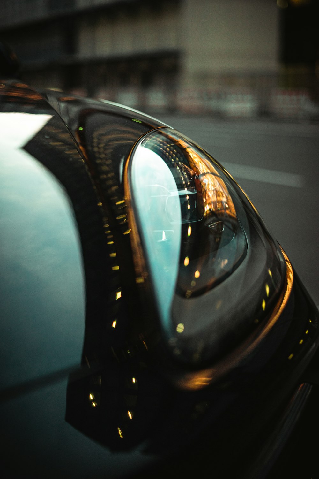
### Of the spot at pixel column 241, row 269 and the spot at pixel column 171, row 365, which sits deeper in the scene?
the spot at pixel column 241, row 269

### How far is the headlight housing at column 199, row 248 from me, looking through this camera?
about 35.6 inches

### how far away is the spot at pixel column 181, row 186 from the camera in this shot
about 37.8 inches

### Estimate how far from the lens the spot at pixel column 89, row 264 is.
about 33.3 inches

